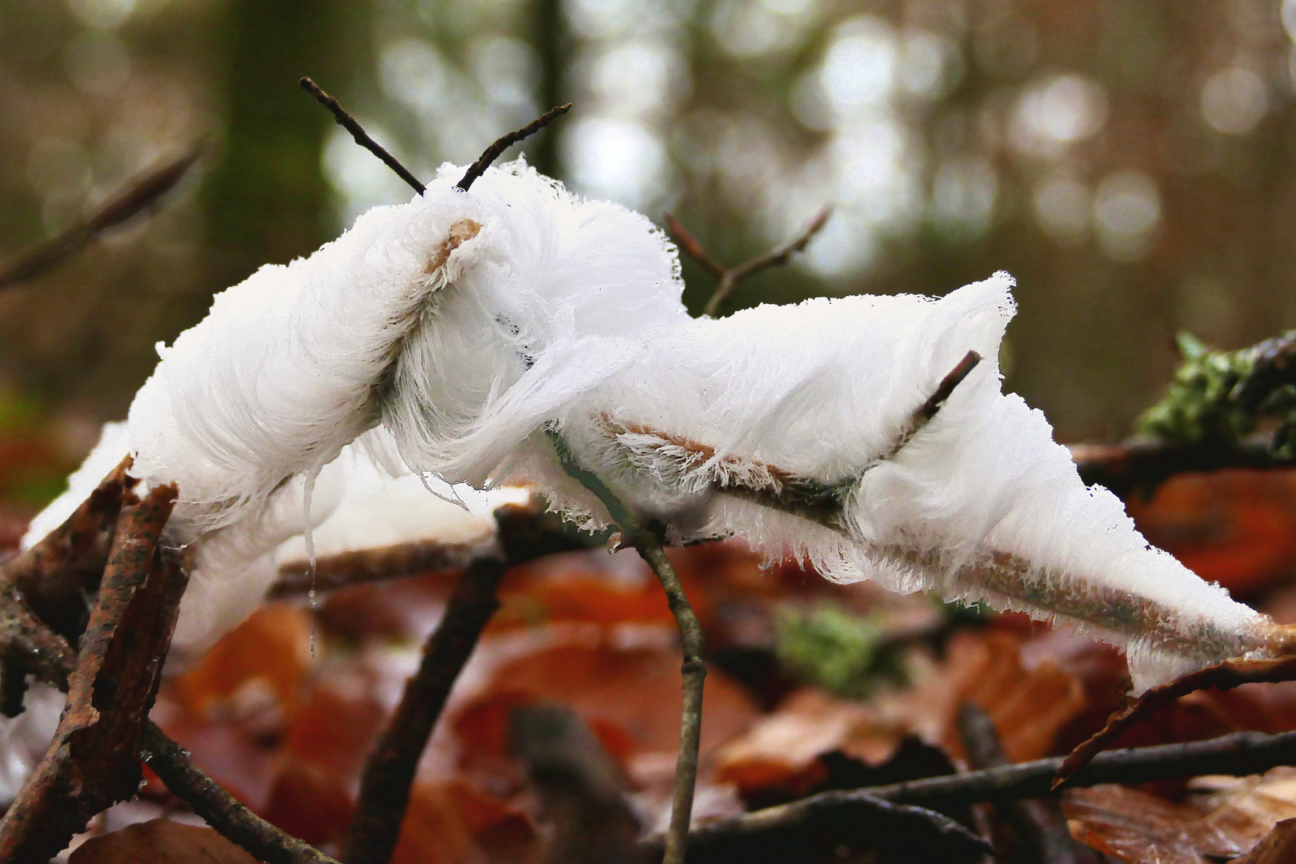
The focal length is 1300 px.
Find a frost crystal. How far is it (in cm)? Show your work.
Pixel: (642, 416)
Endpoints: (161, 353), (1277, 634)
Apparent span = √((1277 - 161)² + (634 - 353)²) = 1151 px
Real span ≈ 15.1 cm
Distance from the camera = focal length × real span / apparent span = 1300 × 15.1 / 1151 = 17.1 cm
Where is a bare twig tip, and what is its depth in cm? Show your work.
Pixel: (361, 134)
Endpoints: (301, 79), (422, 192)
Apparent span = √((422 - 301)² + (192 - 79)²) = 166 px
Real span ≈ 2.2 cm
Distance from the camera = focal length × real span / apparent span = 1300 × 2.2 / 166 = 17.2 cm
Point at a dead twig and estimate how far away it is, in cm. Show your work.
Pixel: (434, 554)
Endpoints: (271, 588), (598, 539)
Apparent span = √((598 - 271)² + (588 - 539)²) = 331 px
Real span ≈ 6.1 cm
Distance from the camera = focal length × real span / apparent span = 1300 × 6.1 / 331 = 24.0 cm
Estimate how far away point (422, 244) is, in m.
0.168
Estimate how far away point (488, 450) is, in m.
0.168
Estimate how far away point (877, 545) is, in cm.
17.0
